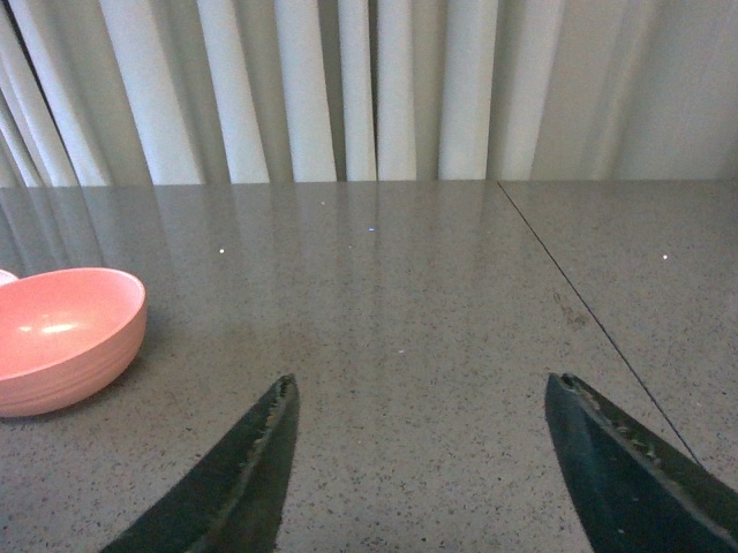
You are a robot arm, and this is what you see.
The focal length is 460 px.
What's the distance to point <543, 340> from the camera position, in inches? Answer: 15.0 in
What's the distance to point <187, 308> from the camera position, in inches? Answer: 17.2 in
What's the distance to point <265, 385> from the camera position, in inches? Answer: 13.5 in
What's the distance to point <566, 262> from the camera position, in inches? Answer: 19.9 in
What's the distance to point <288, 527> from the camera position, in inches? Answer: 9.6 in
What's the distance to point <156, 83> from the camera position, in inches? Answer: 26.3 in
